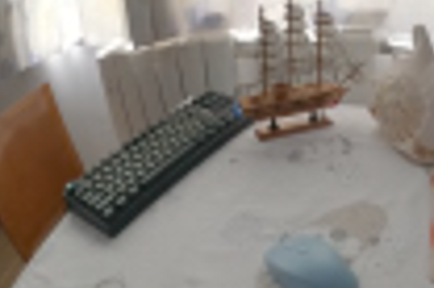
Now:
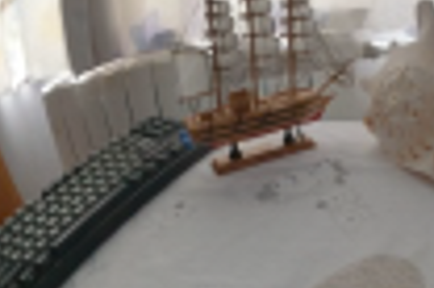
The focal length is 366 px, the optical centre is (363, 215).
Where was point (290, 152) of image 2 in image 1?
[313, 127]
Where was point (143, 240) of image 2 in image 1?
[207, 181]
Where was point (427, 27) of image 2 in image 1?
[419, 45]
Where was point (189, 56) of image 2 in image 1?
[246, 58]
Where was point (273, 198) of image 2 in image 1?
[298, 160]
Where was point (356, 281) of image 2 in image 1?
[345, 216]
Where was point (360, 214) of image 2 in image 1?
[356, 176]
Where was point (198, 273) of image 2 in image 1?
[246, 204]
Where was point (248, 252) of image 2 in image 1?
[280, 193]
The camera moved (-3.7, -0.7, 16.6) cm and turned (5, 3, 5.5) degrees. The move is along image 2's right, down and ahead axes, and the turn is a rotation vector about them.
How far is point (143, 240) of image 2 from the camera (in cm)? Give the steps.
In image 1: (207, 181)
Lens distortion: too large to triangulate
Depth ≈ 29.8 cm
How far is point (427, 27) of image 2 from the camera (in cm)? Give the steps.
In image 1: (419, 45)
Lens distortion: too large to triangulate
Depth ≈ 36.1 cm
